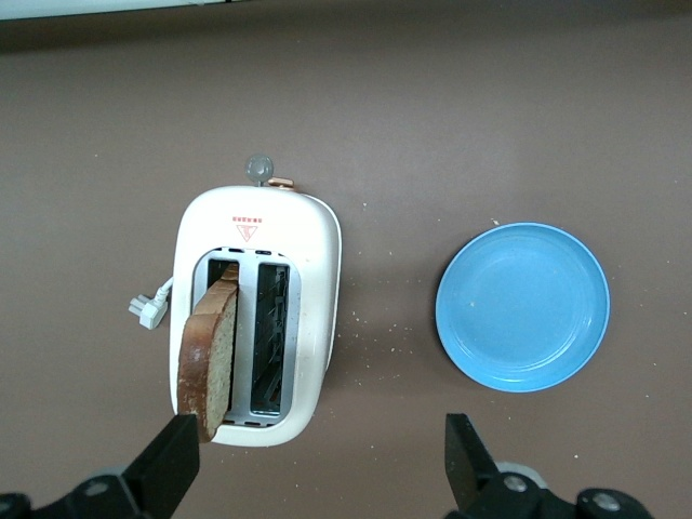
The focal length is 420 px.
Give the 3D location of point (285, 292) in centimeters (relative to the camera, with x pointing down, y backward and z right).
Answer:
(2.4, -36.2, -5.5)

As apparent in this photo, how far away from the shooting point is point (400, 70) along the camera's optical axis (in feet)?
1.558

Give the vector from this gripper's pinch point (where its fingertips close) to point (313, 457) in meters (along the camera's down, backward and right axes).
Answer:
(0.181, -0.359, -0.036)

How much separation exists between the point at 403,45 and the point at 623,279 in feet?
1.235

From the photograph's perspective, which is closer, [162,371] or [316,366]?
[316,366]

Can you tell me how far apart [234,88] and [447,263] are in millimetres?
319

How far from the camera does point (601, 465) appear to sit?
52.1cm

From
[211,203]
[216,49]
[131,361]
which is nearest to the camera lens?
[211,203]

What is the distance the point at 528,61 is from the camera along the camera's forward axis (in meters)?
0.473

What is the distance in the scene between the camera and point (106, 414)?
0.520 m

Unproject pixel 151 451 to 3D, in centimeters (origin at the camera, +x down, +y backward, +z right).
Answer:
(5.5, -12.3, -5.8)

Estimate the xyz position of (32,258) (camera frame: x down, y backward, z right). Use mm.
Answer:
(-6, -500, -382)

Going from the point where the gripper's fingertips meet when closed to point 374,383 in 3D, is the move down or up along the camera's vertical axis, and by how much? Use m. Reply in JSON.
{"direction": "down", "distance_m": 0.083}

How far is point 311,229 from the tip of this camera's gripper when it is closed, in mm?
195

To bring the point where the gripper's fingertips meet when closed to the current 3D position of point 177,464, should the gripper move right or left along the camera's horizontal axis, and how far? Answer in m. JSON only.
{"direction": "left", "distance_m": 0.045}

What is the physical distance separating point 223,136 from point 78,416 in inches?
15.45

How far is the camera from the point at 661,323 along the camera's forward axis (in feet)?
1.646

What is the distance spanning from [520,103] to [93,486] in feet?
1.689

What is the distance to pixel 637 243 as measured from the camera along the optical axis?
0.492m

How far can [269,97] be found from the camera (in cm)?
47.9

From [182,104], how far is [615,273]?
0.547 meters

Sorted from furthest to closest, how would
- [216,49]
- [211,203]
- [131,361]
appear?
[131,361]
[216,49]
[211,203]

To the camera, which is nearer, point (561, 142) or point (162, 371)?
point (561, 142)

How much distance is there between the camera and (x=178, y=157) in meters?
0.486

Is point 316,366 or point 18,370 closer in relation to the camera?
point 316,366

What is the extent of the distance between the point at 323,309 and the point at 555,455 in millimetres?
385

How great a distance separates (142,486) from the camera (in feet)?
0.371
